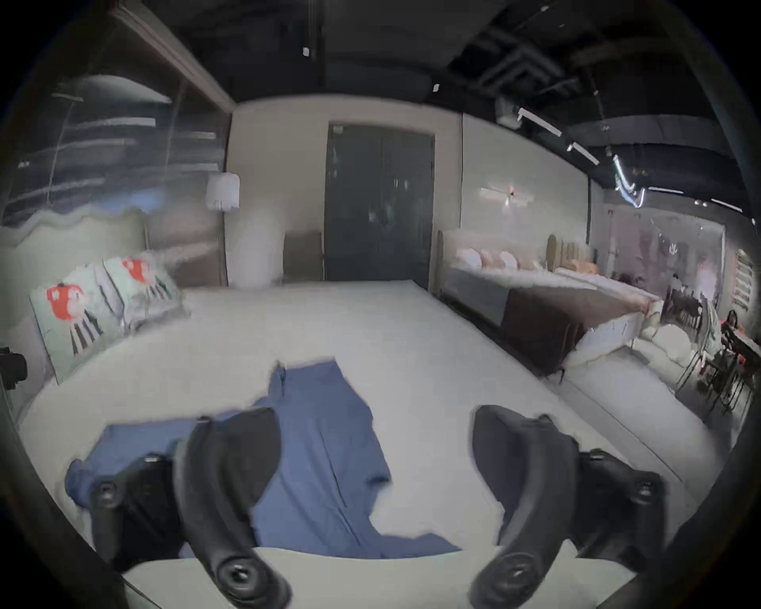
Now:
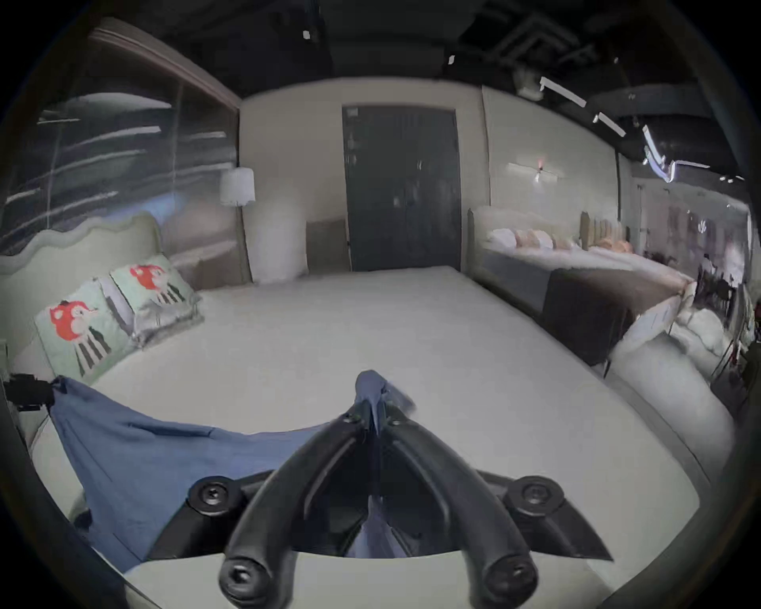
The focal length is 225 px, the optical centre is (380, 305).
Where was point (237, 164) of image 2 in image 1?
[223, 168]
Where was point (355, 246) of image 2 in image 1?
[329, 258]
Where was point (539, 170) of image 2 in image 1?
[510, 195]
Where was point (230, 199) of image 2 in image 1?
[214, 203]
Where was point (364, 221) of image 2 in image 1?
[339, 235]
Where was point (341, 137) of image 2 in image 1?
[325, 152]
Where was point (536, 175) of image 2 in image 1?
[506, 200]
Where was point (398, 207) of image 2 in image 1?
[373, 222]
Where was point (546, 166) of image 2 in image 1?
[517, 191]
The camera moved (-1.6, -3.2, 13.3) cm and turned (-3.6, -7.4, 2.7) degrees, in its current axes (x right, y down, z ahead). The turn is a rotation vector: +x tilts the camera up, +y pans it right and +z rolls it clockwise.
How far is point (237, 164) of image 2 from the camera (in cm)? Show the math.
Match in image 1: (223, 168)
Lens distortion: too large to triangulate
Depth by eye: about 213.3 cm
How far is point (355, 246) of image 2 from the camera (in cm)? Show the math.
Match in image 1: (329, 258)
Lens distortion: small
With the camera's turn undone = (329, 258) rotated by (3.6, 7.4, -2.7) degrees = (356, 246)
Parallax in x = 356 - 355 = 1 px, too small to triangulate
Depth by eye: about 271.8 cm
